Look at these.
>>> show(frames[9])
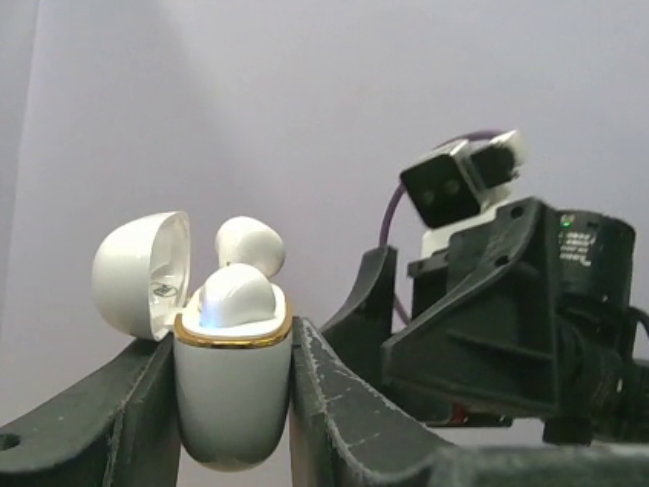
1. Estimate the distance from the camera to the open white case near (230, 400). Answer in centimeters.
10.6
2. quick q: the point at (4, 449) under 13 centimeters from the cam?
yes
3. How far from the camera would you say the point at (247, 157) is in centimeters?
81.9
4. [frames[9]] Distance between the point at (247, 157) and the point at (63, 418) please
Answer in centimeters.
75.5
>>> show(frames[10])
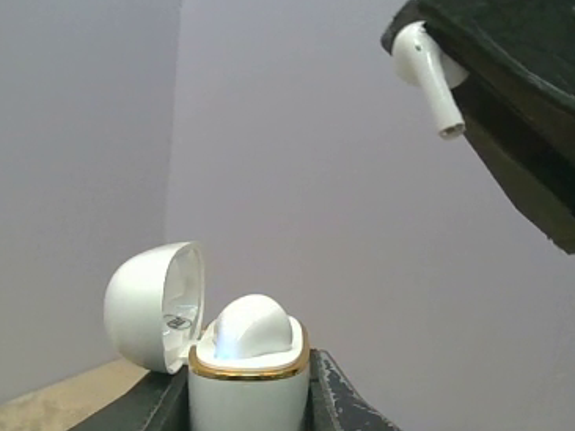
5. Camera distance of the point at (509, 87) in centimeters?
13.8
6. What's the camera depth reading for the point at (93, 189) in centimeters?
79.5
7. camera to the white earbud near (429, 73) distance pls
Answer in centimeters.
14.0
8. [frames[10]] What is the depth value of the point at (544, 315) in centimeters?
63.9
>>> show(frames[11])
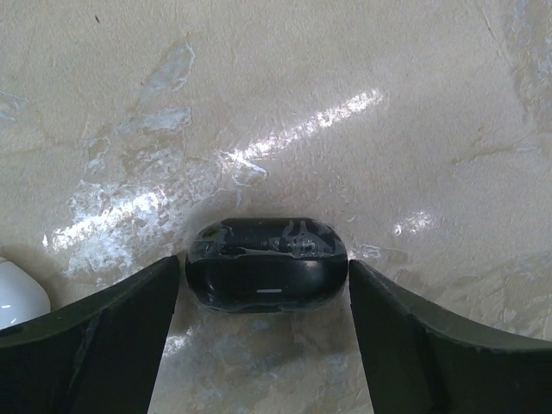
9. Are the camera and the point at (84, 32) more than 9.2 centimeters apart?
yes
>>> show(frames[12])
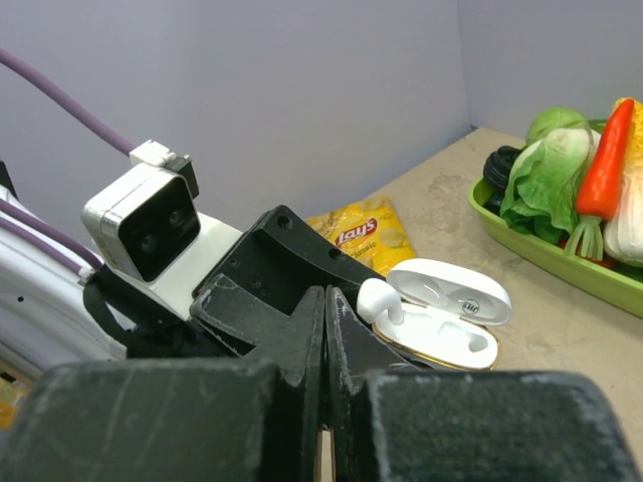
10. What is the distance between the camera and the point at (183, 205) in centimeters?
18.8
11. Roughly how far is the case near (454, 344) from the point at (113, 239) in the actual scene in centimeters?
14.7
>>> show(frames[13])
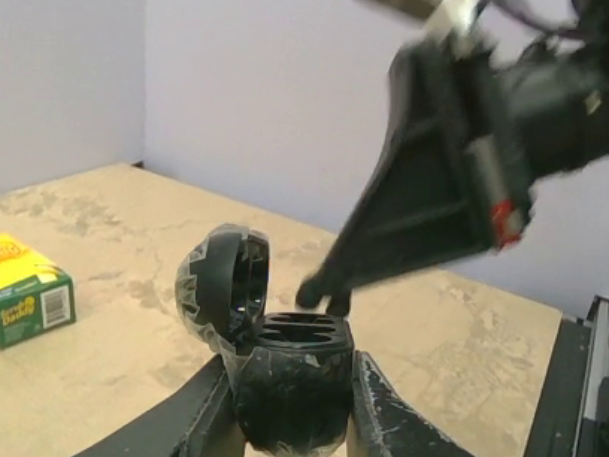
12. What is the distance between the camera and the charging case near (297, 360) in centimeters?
11.5
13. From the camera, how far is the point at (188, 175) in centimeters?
97.2
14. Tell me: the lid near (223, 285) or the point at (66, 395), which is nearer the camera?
lid near (223, 285)
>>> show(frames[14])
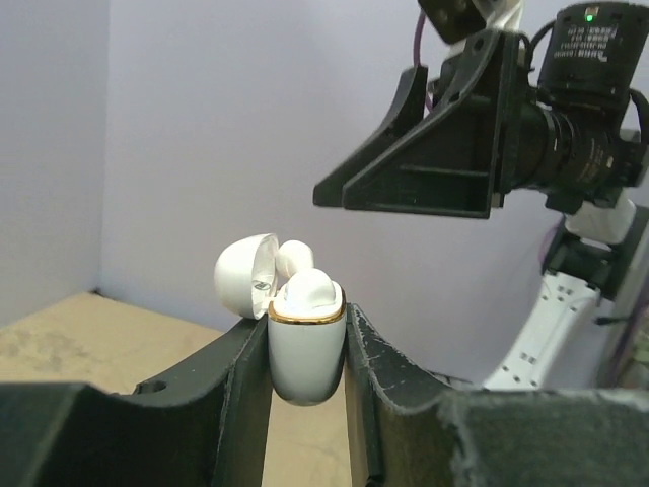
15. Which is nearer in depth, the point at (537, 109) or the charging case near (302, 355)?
charging case near (302, 355)
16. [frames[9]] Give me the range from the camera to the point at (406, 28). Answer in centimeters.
78.5
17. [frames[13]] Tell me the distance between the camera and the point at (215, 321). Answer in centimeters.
11.2
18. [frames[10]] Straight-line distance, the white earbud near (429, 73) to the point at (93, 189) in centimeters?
71.3
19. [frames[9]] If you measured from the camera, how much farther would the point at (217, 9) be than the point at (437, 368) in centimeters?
60.6
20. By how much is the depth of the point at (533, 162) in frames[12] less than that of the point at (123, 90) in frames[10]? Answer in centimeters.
31.8
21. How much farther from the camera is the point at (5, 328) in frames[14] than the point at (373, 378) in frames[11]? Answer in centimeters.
55.9
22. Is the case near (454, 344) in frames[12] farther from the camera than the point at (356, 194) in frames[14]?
no
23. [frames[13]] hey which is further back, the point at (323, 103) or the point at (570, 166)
point at (323, 103)
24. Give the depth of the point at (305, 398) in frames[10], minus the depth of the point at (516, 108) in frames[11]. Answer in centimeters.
-5.1
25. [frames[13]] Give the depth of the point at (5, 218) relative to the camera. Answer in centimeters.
71.8
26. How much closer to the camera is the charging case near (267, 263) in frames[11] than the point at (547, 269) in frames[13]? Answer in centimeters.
60.2
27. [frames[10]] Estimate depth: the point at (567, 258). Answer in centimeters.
62.2
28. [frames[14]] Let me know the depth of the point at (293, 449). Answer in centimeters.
53.9
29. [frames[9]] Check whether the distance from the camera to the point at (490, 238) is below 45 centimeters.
yes
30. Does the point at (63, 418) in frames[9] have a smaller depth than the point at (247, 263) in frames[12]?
yes
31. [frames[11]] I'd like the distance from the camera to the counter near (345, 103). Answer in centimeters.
15.4
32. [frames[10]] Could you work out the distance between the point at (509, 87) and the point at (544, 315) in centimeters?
56.3
